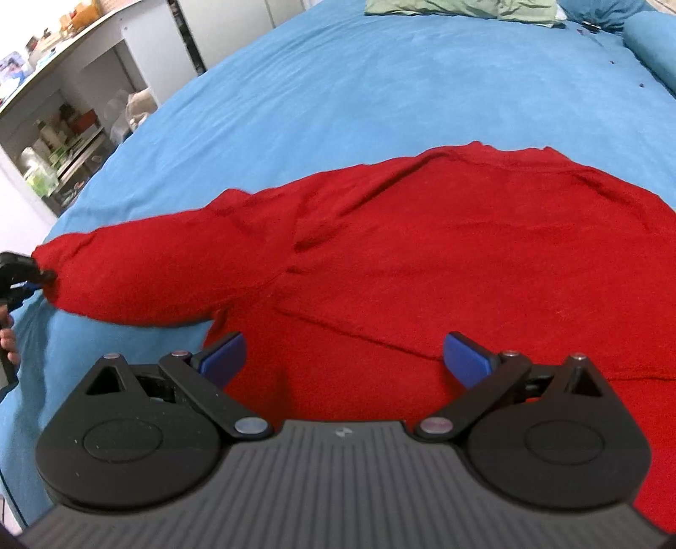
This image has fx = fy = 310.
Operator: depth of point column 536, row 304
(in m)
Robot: around 0.179 m
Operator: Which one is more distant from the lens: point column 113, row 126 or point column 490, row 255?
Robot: point column 113, row 126
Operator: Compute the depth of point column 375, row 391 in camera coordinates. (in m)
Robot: around 0.169 m
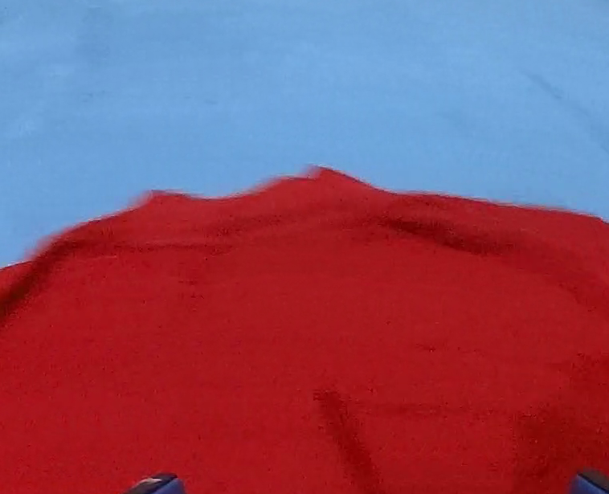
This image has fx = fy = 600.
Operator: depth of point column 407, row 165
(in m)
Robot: around 0.328 m
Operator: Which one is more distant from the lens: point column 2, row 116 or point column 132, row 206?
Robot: point column 2, row 116
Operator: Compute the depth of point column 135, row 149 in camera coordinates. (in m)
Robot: around 0.333 m
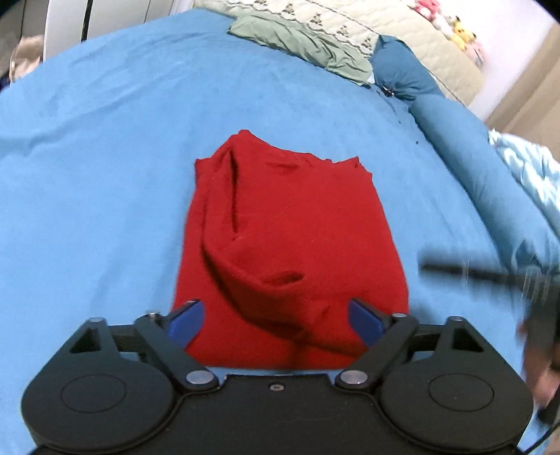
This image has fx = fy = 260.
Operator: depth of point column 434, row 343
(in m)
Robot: around 0.081 m
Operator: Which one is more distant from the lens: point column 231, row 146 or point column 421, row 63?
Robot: point column 421, row 63
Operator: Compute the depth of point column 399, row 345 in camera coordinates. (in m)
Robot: around 0.073 m
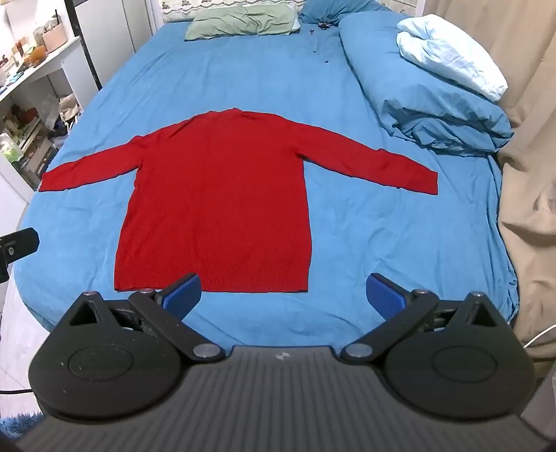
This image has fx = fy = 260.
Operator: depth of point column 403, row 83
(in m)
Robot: around 0.664 m
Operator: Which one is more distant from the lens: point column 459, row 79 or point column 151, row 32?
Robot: point column 151, row 32
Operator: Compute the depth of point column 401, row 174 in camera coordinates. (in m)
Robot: around 0.677 m
